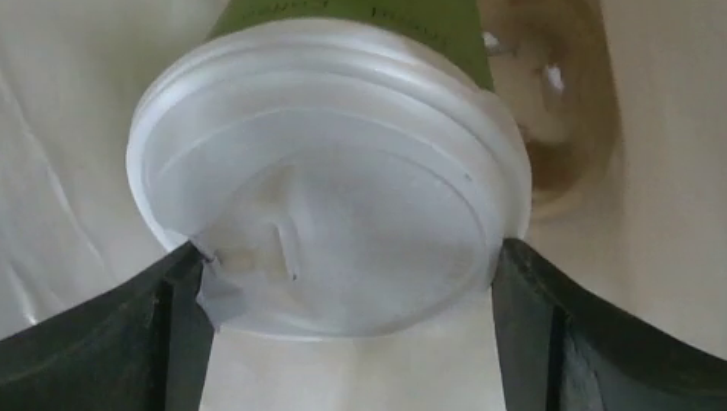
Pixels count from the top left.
**Question:** For this image, determine the depth of the spot at [407, 176]. Give it in centimeters. Roughly is fine. Digits only.
**Answer:** 13

**Question:** What's the distance to the spot at [145, 373] from the camera position, in centimeters? Roughly is fine. Digits only.
**Answer:** 10

**Question:** Of the two, the spot at [420, 277] and the spot at [571, 350], which is closest to the camera?
**Answer:** spot at [571, 350]

**Question:** What is the depth value of the spot at [226, 93], in centimeters? Roughly is fine. Digits only.
**Answer:** 12

**Question:** The spot at [403, 141] — depth, in centimeters? Roughly is fine. Digits only.
**Answer:** 13

